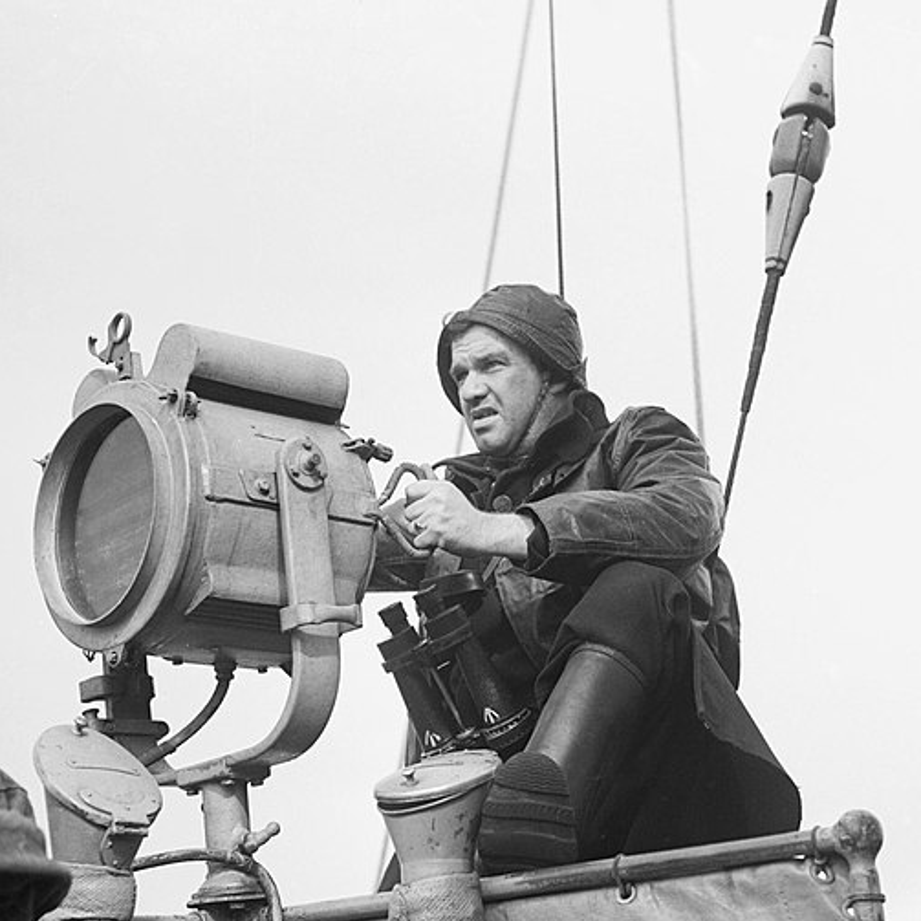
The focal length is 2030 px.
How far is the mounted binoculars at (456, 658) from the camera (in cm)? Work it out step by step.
Opposite edges: (433, 579), (506, 759)
True size ≈ 28.3 cm
Size in the image = √((506 − 433)² + (759 − 579)²) = 194 px
Distance from the camera = focal length × true size / size in the image = 2030 × 28.3 / 194 = 296.1 cm
